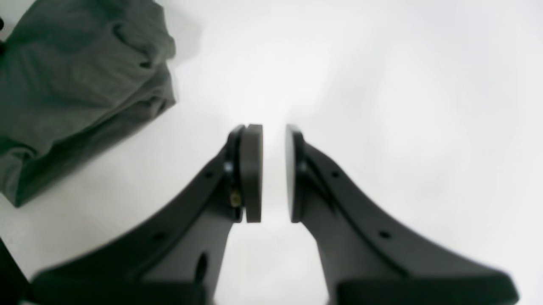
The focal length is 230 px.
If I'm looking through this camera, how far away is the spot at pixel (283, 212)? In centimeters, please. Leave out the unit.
22.3
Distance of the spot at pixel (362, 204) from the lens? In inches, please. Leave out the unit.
2.7
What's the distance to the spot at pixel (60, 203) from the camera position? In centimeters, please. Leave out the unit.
23.5
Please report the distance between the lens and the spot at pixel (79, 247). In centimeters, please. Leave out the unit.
22.8
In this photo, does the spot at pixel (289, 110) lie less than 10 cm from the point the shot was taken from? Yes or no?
no
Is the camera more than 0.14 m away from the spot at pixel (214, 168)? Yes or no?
no
